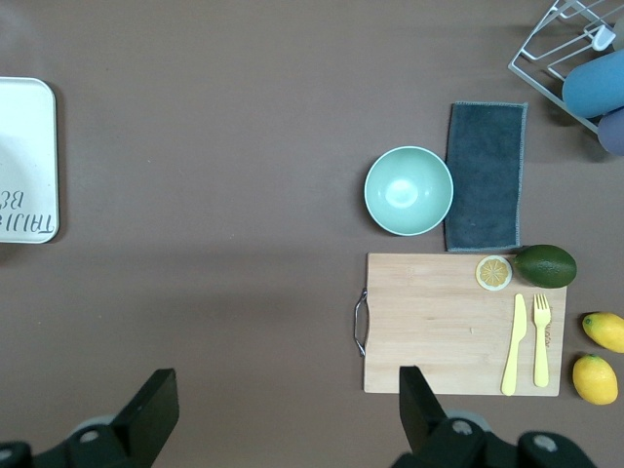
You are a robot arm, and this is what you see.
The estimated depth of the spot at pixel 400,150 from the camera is 57 centimetres.
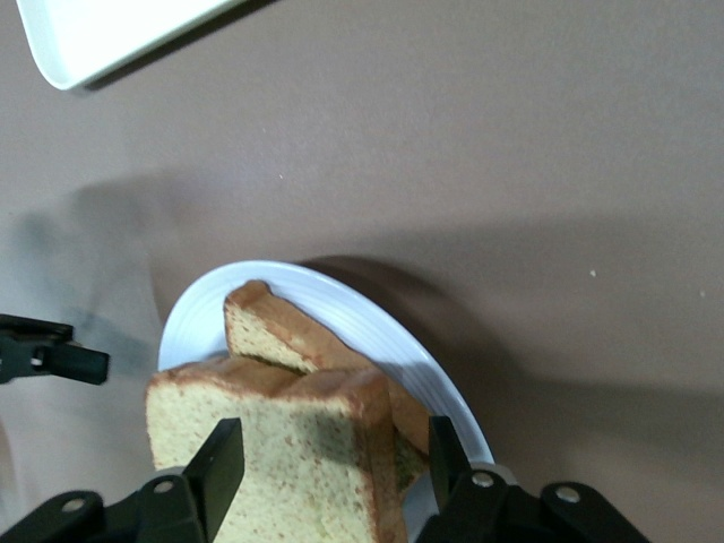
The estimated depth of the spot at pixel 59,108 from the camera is 31 centimetres.
